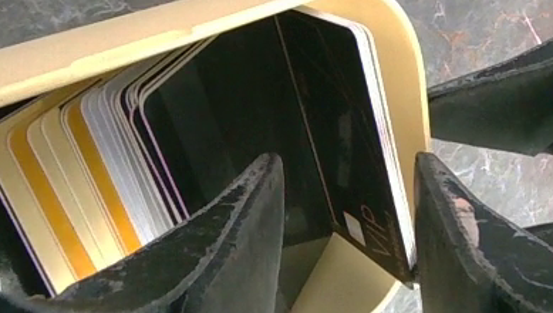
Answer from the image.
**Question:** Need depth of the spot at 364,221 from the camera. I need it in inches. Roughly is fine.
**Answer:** 7

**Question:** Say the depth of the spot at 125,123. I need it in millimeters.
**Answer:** 140

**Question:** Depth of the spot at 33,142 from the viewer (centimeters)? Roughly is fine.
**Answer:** 13

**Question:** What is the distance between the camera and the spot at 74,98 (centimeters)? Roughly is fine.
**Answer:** 14

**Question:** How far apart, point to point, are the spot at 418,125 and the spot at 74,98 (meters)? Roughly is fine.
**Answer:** 0.10

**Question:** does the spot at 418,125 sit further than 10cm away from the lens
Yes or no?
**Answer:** yes

